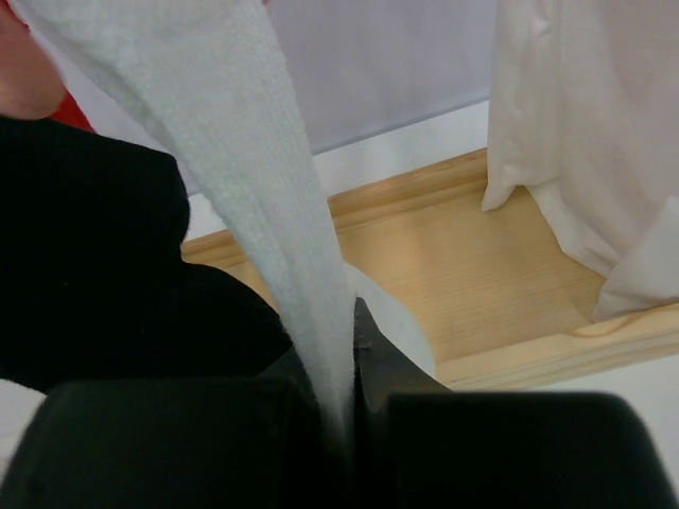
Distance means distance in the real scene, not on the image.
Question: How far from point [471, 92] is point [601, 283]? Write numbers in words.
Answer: Thirty-five centimetres.

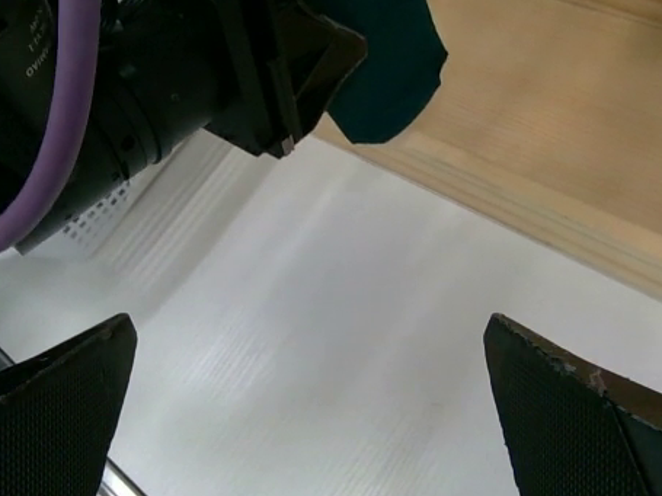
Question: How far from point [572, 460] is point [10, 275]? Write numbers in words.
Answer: Fifty-three centimetres.

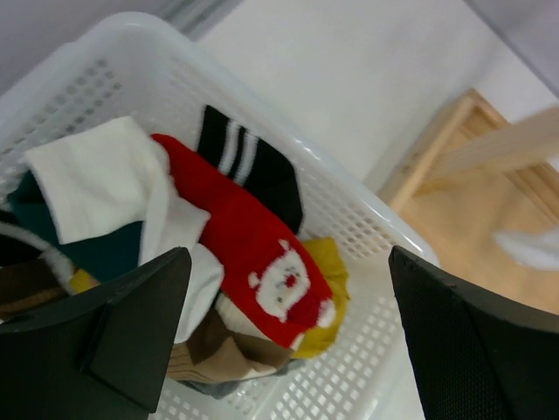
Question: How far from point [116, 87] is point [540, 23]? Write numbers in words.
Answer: Fifty-six centimetres.

